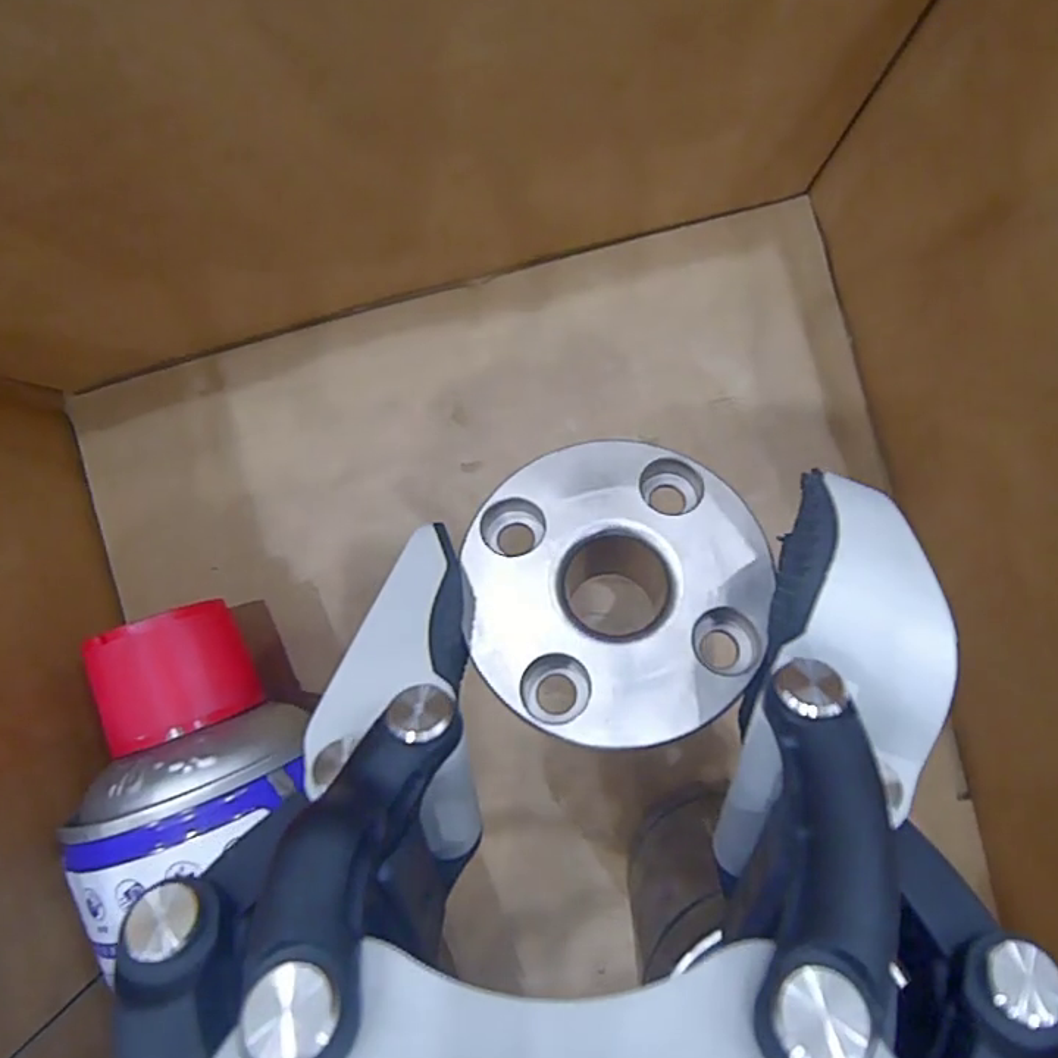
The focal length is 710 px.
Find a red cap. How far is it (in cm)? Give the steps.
Location: (171, 672)
Edges: (152, 618), (191, 732)
Apparent size = sqrt((191 - 152)^2 + (732 - 618)^2) = 120 px
Physical size: about 2.6 cm
Distance from the camera = focal length * physical size / apparent size = 710 * 2.6 / 120 = 15.4 cm
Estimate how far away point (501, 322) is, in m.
0.191
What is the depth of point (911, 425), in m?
0.167
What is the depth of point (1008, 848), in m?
0.174
